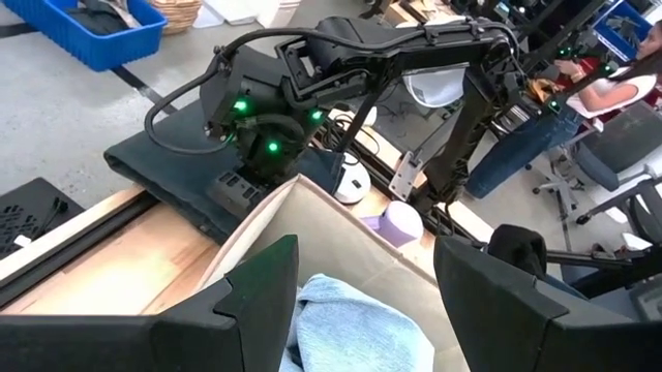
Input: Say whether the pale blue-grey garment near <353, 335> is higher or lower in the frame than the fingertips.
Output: lower
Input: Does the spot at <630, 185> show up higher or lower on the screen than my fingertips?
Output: higher
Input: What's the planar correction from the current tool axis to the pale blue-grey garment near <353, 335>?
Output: 0.4 centimetres to the right; 14.0 centimetres down
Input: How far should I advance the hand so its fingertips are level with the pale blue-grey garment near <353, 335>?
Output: roughly 10.9 centimetres
